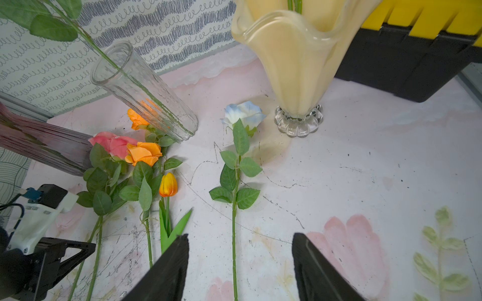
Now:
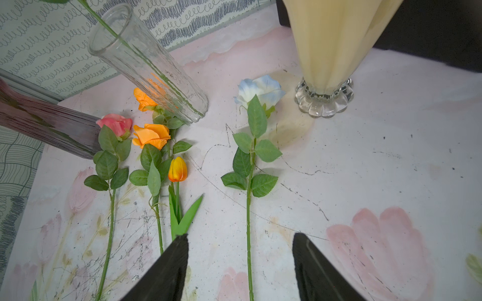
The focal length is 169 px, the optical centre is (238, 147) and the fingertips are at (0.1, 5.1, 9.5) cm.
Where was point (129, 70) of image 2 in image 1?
[127, 96]
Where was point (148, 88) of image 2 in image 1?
[142, 111]
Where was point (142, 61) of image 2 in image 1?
[139, 88]
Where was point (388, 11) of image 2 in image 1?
[338, 54]
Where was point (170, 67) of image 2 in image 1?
[163, 92]
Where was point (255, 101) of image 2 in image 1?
[239, 124]
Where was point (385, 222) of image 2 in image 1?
[351, 228]
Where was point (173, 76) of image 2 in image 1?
[165, 99]
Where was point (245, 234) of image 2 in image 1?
[231, 244]
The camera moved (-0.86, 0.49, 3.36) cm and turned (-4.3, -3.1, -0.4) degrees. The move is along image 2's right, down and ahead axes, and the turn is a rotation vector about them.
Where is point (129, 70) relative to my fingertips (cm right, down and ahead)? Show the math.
Match in image 1: (127, 96)
Lens distortion: small, but non-square pixels can throw off triangulation
Depth ≈ 23.5 cm
Right of the camera ≈ -15.1 cm
Down from the camera ≈ -10.0 cm
From the fingertips = (right, down, depth) − fingertips = (-15.1, -10.0, 23.5) − (0.1, 5.1, 9.5) = (-15.2, -15.1, 14.0) cm
Would the fingertips close on that exact spot? no
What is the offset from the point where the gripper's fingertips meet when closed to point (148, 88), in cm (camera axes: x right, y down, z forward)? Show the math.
Match in image 1: (142, 111)
Lens distortion: small, but non-square pixels can throw off triangulation
Depth ≈ 27.0 cm
Right of the camera ≈ -14.4 cm
Down from the camera ≈ -8.8 cm
From the fingertips = (right, down, depth) − fingertips = (-14.4, -8.8, 27.0) − (0.1, 5.1, 9.5) = (-14.5, -13.9, 17.5) cm
Would the fingertips close on that exact spot? no
